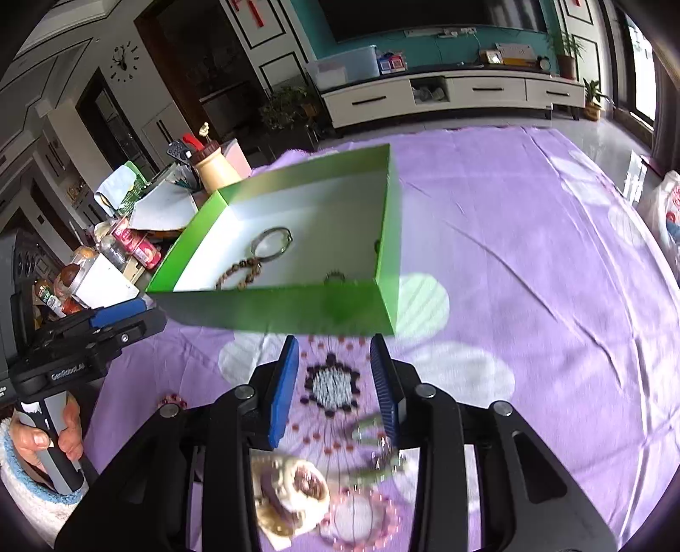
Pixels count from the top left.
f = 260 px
Prompt: Which is closer to where the photo was taken from, the surface at [185, 158] or the surface at [206, 315]?
Response: The surface at [206, 315].

Prompt: How far back from the lens is the surface at [443, 217], in centimeters?
Response: Approx. 27.3 centimeters.

Prompt: What distance separates the surface at [171, 345] from the camera, in centimeters?
Response: Approx. 28.3 centimeters.

Prompt: Guess how far the surface at [378, 94] is from the lens. In centimeters, please.
Response: Approx. 141.3 centimeters.

Prompt: If I'm looking through this camera, how far away is the surface at [481, 228], in centimeters?
Response: Approx. 24.4 centimeters.

Prompt: Give the 3D distance separating the surface at [300, 324] and the surface at [378, 94]. In centimeters, please.
Response: Approx. 175.3 centimeters.

Prompt: Find the distance between the surface at [300, 324] and the camera. In centimeters, please.
Response: Approx. 21.6 centimeters.

